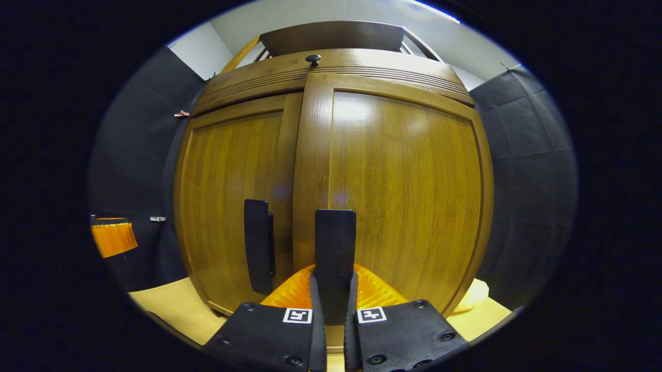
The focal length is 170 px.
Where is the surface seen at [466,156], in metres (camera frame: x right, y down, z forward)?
(0.178, -0.051, 0.161)

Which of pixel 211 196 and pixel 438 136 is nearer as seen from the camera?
pixel 438 136

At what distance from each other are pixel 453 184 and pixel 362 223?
12.5cm

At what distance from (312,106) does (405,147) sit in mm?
114

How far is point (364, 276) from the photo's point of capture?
4.21 inches

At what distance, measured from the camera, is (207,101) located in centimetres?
21.8

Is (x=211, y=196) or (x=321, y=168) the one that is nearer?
(x=321, y=168)

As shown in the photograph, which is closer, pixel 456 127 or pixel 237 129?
pixel 456 127

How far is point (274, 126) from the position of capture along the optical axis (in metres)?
0.201

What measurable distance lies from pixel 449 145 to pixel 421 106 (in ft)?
0.221

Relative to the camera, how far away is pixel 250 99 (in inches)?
8.28

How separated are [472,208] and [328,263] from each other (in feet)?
0.643

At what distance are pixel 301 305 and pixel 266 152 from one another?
195 mm

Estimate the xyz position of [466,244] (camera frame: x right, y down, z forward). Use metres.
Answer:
(0.178, 0.082, 0.155)

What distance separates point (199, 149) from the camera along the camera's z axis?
212 mm

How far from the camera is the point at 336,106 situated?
163 millimetres

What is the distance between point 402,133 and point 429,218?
0.113 metres

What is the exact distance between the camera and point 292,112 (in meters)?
0.196

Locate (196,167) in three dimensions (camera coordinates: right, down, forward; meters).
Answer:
(-0.231, -0.045, 0.210)

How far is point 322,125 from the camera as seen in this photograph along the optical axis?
160 mm

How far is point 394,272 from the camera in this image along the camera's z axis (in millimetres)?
155
